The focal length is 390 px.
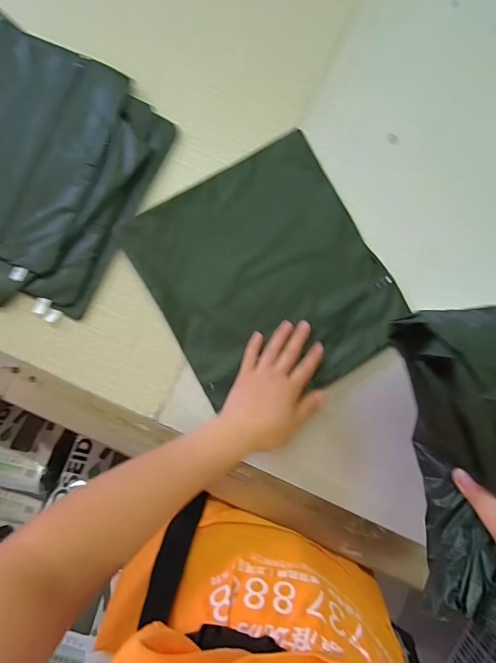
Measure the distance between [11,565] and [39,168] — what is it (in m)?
0.425

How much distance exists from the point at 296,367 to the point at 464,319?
0.186m

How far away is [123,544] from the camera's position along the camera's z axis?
314mm

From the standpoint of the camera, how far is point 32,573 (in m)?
0.267

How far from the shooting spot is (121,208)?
480 mm

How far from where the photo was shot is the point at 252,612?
0.322 m

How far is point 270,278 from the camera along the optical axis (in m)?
0.487

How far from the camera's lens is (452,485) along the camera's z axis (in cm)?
35.3

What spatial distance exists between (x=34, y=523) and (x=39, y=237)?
319 millimetres

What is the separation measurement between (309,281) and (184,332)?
6.61 inches

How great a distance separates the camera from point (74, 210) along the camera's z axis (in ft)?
1.544

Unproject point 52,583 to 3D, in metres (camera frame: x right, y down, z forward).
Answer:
(-0.135, 0.174, 0.272)

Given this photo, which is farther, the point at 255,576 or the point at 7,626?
the point at 255,576

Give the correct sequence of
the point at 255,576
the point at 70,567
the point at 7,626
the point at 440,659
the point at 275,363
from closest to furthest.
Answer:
the point at 7,626
the point at 70,567
the point at 255,576
the point at 275,363
the point at 440,659

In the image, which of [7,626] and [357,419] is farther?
[357,419]

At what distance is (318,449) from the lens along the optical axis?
0.477 meters

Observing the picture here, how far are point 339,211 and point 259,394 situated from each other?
25.4 cm

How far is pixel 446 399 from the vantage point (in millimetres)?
298

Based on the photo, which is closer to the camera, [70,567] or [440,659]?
[70,567]

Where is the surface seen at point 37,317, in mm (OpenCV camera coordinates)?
(-246, -17, 459)

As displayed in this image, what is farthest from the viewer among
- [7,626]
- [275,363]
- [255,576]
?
[275,363]

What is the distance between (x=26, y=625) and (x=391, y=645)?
33.4 centimetres

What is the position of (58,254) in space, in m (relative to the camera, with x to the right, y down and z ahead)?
(-0.223, -0.091, 0.462)
